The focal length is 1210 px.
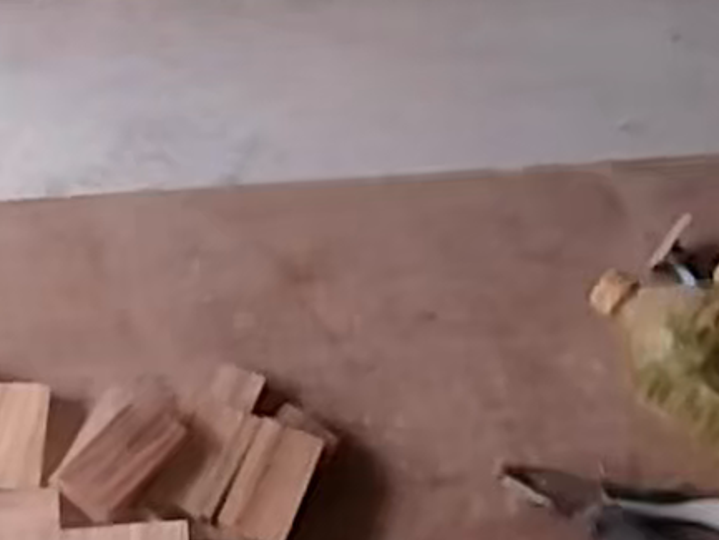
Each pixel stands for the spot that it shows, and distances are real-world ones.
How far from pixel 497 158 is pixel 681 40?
380 millimetres

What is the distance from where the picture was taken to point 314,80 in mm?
2142

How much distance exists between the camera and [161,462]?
0.79 metres

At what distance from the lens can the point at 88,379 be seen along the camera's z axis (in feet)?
2.89

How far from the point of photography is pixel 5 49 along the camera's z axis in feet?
6.52

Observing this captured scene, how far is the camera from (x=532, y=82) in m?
2.24

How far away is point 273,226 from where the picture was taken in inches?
37.40

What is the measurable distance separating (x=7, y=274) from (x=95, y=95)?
45.93 inches

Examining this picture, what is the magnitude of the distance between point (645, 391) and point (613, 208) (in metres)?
0.19

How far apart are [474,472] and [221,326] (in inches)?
8.20

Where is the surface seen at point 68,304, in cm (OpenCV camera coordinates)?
(-22.0, 2.7, 90.2)

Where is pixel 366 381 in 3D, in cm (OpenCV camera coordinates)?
(0.3, 8.2, 91.0)

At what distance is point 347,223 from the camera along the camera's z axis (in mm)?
954

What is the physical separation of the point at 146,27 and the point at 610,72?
825mm

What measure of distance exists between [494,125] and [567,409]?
139.0 cm

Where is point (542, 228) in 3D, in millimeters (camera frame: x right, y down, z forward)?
(139, -33, 988)

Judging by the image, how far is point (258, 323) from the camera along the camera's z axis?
36.11 inches

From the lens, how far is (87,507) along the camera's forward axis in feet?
2.55
